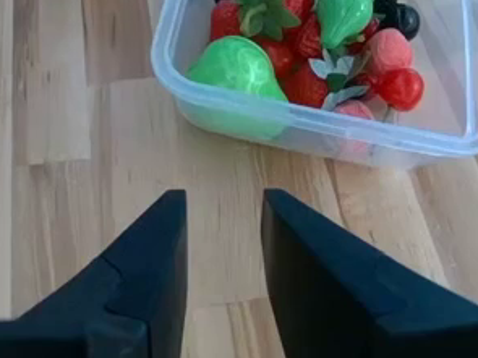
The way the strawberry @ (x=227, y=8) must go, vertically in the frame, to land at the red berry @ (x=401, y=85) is down.
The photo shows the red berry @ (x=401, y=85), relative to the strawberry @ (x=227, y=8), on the right.
